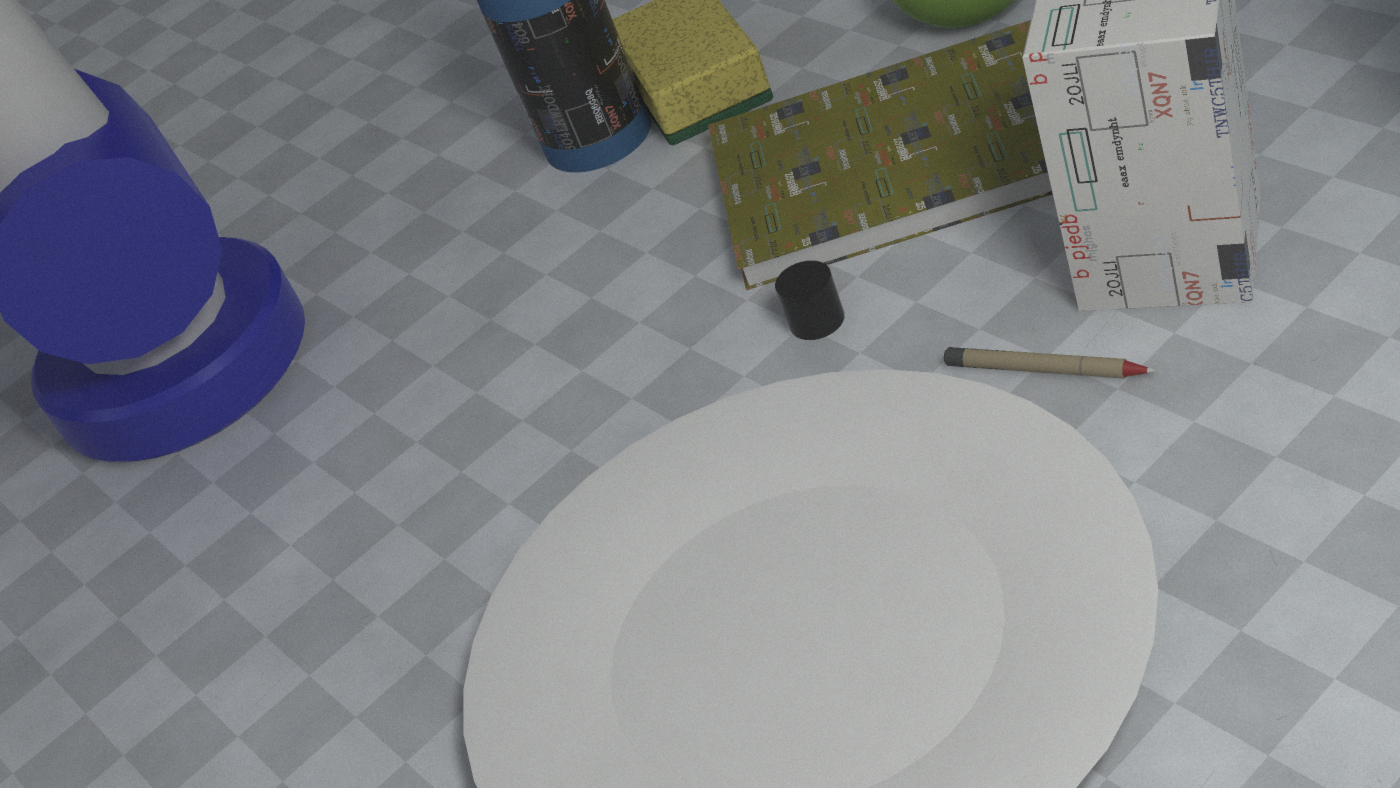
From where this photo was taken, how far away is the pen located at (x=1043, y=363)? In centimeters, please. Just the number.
74.6
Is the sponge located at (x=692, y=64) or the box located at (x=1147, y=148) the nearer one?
box
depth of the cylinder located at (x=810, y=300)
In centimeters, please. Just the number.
79.5
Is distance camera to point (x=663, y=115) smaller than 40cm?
no
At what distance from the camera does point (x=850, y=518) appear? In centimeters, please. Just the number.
72.0
